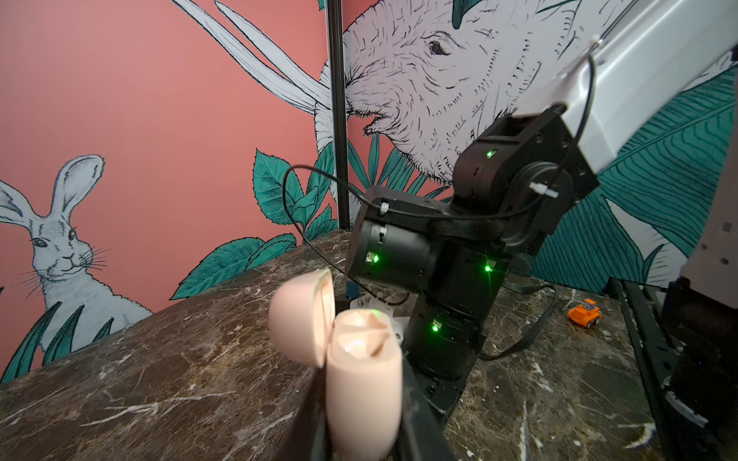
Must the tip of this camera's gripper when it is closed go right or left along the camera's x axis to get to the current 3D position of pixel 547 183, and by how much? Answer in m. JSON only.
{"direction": "right", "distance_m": 0.113}

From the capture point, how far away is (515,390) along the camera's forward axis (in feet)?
1.079

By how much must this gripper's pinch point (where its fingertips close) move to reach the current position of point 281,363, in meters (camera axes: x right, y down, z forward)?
(-0.116, 0.143, 0.285)

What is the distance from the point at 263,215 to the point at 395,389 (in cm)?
69.9

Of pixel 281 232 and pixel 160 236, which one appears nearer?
pixel 160 236

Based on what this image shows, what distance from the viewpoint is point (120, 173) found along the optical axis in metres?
0.462

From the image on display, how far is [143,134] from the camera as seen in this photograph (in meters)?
0.481

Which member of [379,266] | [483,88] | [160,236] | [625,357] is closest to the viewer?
[379,266]

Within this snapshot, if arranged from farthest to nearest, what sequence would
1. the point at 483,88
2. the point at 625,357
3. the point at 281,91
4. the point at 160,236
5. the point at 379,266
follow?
1. the point at 281,91
2. the point at 483,88
3. the point at 160,236
4. the point at 625,357
5. the point at 379,266

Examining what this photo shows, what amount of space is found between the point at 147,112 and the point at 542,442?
2.449 ft

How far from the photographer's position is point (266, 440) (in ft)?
0.934

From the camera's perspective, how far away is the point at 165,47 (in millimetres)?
489

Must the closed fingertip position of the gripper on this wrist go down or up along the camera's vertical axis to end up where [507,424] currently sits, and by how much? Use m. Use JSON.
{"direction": "down", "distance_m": 0.162}

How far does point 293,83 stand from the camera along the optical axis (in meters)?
0.722

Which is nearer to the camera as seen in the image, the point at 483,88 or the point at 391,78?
the point at 483,88

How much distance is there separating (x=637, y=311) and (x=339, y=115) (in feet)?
2.714

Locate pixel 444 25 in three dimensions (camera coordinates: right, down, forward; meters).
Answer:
(0.197, -0.438, 0.615)

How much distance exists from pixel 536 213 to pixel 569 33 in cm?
55.5

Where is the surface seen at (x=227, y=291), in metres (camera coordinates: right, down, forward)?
(-0.287, 0.139, 0.557)

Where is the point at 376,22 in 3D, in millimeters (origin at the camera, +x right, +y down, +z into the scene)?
(41, -516, 715)

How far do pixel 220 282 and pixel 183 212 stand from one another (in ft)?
0.593

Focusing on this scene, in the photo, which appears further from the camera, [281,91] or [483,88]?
[281,91]

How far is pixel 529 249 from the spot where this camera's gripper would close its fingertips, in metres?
0.143

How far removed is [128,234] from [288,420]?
1.435 ft

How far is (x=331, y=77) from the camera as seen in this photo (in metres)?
0.823

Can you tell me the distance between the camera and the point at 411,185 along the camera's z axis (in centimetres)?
77.8

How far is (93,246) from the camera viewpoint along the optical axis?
1.462ft
